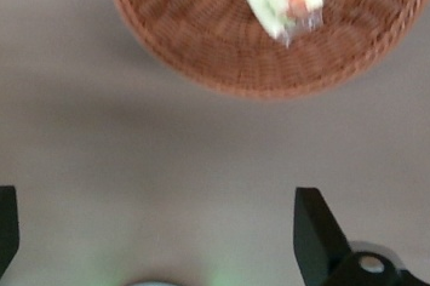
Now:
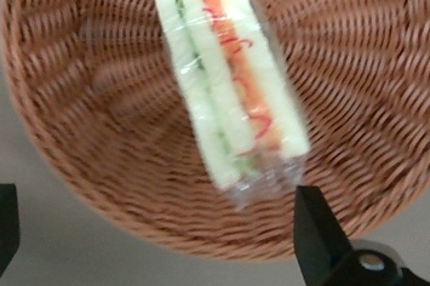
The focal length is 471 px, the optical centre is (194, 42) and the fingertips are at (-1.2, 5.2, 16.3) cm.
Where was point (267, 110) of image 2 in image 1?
out of view
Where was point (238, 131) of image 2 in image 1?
[277, 1]
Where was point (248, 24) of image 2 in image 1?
out of view
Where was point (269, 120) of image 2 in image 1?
out of view
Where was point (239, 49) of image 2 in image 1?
out of view
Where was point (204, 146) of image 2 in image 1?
[258, 15]
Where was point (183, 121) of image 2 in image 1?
[239, 13]
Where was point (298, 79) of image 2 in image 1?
out of view
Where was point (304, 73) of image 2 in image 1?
out of view
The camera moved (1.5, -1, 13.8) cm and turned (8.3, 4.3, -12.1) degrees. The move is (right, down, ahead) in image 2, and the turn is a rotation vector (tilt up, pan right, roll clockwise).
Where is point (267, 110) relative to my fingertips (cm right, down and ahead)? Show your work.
Match in image 1: out of view, so can't triangulate
Depth by eye: about 21.7 cm
Right of the camera = (x - centre x) * depth / focal length = (267 - 194) * 21.7 / 471 = 3.4 cm
Down from the camera = (y - centre y) * depth / focal length = (110 - 42) * 21.7 / 471 = 3.1 cm
Offset = (right, down, depth) - fingertips = (3.4, 3.1, 21.7) - (-1.2, 5.2, 16.3) = (4.6, -2.1, 5.4) cm
Is that point where the fingertips would close? no
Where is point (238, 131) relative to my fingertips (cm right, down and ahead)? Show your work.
Match in image 1: (277, 1)
Lens distortion: small
With the camera's turn undone = (277, 1) rotated by (-8.3, -4.3, 12.1) degrees = (241, 83)
Shift in y = 83 - 131 = -48 px
Pixels from centre = 83 - 42 = 41 px
Depth = (focal length * move down - pixels from centre * move ahead) / shift = (471 * (-1) - 41 * 13.8) / (-48) = (-471 - 565.8) / (-48) = -1036.8 / (-48) = 21.6 cm
Right of the camera = (x - centre x) * depth / focal length = (238 - 194) * 21.6 / 471 = 2.0 cm
Down from the camera = (y - centre y) * depth / focal length = (131 - 42) * 21.6 / 471 = 4.1 cm
Offset = (right, down, depth) - fingertips = (2.0, 4.1, 21.6) - (-1.2, 5.2, 16.3) = (3.2, -1.1, 5.3) cm
Is that point where the fingertips would close? no
